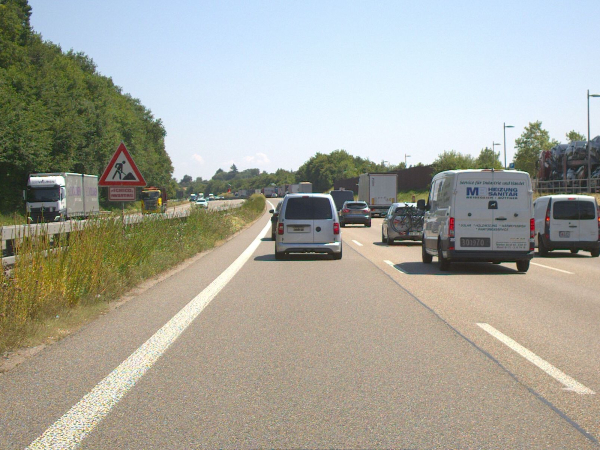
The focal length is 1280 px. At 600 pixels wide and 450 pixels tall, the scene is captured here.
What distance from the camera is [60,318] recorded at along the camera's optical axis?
53.0 ft

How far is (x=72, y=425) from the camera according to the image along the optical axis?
888 centimetres

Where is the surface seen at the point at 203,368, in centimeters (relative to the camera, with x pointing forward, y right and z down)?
(1182, -89, 131)

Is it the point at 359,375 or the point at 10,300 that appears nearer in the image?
the point at 359,375

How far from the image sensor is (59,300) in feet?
54.5

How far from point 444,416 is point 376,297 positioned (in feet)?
36.0

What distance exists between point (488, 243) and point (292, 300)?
8097 mm

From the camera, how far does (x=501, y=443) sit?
27.4 feet

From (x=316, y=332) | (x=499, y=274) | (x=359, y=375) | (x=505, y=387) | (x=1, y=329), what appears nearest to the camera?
(x=505, y=387)

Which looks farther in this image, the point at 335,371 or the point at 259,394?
the point at 335,371

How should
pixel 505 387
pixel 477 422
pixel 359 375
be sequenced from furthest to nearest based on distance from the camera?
pixel 359 375 > pixel 505 387 > pixel 477 422

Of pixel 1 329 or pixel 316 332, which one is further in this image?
pixel 316 332

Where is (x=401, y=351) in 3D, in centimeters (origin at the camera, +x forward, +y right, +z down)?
(1336, 105, 131)

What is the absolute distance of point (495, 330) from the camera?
1574 cm

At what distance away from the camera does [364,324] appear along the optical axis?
16.2 m

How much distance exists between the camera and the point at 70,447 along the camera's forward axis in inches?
317

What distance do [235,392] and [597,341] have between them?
567 centimetres

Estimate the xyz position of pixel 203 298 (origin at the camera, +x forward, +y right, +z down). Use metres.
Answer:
(20.10, -1.51, 1.14)

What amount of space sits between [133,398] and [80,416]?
0.99m

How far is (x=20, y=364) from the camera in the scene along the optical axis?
490 inches

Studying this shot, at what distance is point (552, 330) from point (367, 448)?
801cm

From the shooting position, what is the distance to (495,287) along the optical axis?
78.0 ft

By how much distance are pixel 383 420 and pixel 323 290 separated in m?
13.1
